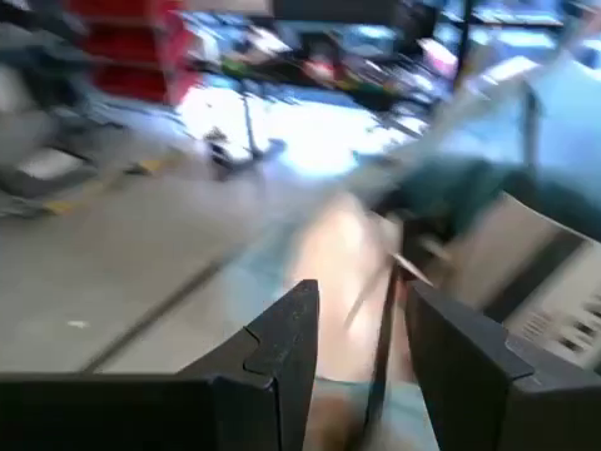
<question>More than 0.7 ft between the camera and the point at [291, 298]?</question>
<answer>Nope</answer>
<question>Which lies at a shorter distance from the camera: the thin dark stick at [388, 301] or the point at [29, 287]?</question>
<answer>thin dark stick at [388, 301]</answer>
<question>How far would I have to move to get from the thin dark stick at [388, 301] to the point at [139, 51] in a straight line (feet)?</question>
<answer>12.8</answer>
